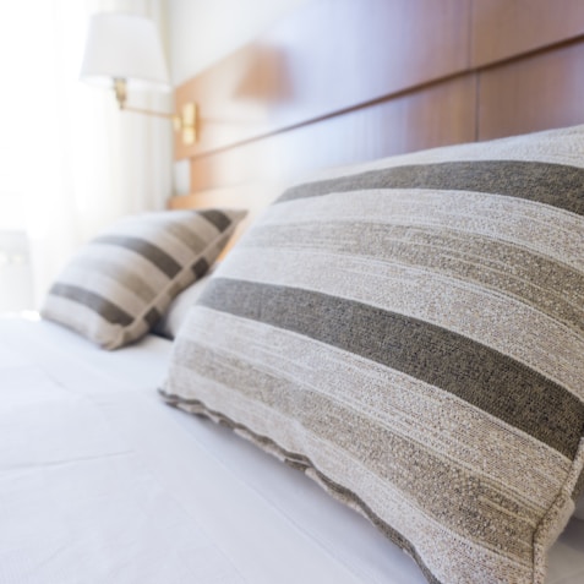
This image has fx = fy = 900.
depth to the wall lamp ... 2.24 m
the spot at (1, 98) depth ... 2.52 m
the striped pillow at pixel (137, 273) camera range ... 1.77 m
shallower of the lamp arm and the spot at (573, 446) ... the spot at (573, 446)
measured depth of the spot at (25, 61) ... 2.52 m
